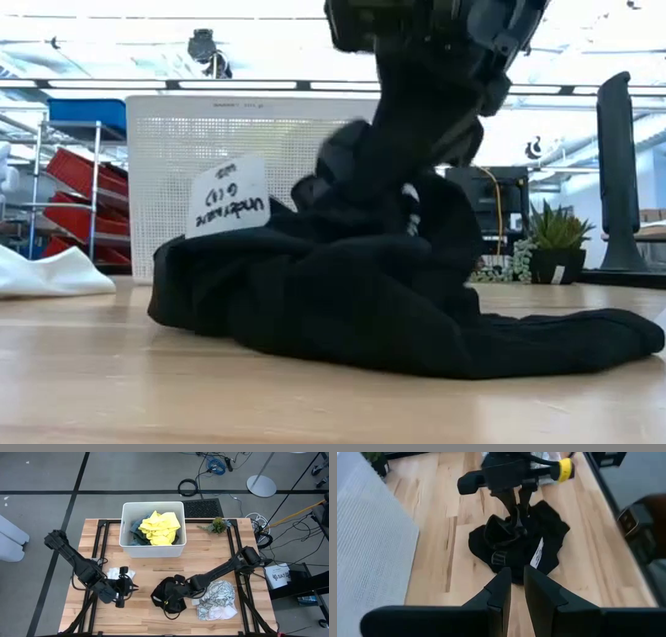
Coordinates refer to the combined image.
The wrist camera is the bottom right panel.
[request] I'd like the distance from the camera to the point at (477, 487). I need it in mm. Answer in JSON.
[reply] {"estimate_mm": 272}
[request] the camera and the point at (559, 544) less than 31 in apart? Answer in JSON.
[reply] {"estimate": true}
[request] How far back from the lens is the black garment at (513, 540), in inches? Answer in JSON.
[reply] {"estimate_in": 12.5}
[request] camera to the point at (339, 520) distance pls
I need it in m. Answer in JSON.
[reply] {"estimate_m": 0.217}
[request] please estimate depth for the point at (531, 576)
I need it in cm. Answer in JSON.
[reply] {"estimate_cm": 8.9}
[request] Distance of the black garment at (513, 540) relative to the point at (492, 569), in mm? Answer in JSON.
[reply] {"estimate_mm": 75}
